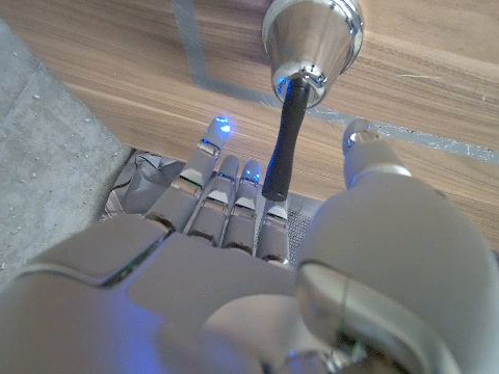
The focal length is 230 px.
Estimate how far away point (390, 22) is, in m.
0.15
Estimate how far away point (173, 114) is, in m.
0.33
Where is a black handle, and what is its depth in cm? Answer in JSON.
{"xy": [279, 172], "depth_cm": 13.2}
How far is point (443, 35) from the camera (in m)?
0.15
